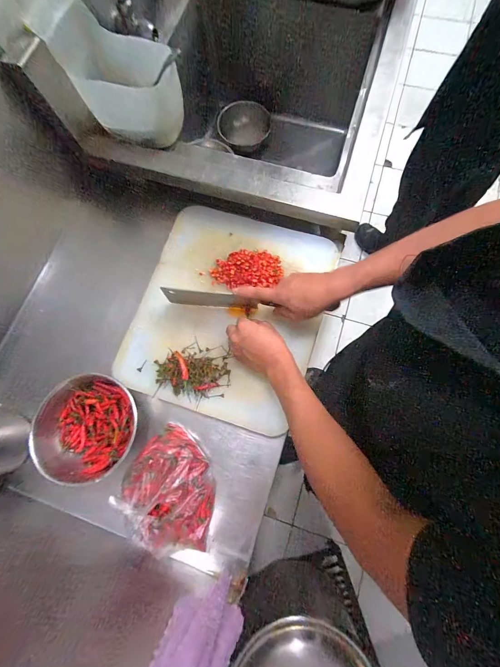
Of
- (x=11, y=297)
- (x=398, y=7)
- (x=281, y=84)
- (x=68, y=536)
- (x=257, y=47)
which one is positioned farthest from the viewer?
(x=281, y=84)

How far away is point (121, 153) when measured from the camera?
0.568 m

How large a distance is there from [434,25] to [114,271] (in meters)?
2.469

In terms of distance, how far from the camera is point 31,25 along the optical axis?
43.7 centimetres

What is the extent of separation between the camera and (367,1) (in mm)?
651

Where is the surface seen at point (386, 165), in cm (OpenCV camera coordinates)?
(77.9, -94.9, 155.2)

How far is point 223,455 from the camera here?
51.5 centimetres

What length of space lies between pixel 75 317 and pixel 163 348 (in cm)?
29.2

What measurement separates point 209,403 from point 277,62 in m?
1.013

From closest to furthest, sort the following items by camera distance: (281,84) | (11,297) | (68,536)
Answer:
(68,536)
(11,297)
(281,84)

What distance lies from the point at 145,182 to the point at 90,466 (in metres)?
0.549

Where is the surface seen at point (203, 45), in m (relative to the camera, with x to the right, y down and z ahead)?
(-0.128, -0.815, 0.800)

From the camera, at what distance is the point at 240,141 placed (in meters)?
0.926

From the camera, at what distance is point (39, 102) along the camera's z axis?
0.485m

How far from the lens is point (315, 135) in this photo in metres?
0.940

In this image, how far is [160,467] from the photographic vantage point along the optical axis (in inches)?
18.95

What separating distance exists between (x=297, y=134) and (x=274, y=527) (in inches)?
57.97

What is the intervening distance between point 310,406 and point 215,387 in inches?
7.78

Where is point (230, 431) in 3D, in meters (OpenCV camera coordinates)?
(-0.034, 0.179, 0.520)

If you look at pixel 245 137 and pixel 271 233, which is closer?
pixel 271 233

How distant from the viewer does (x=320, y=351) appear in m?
1.546

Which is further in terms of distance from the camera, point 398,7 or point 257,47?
point 257,47

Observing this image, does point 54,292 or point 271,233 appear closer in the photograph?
point 271,233
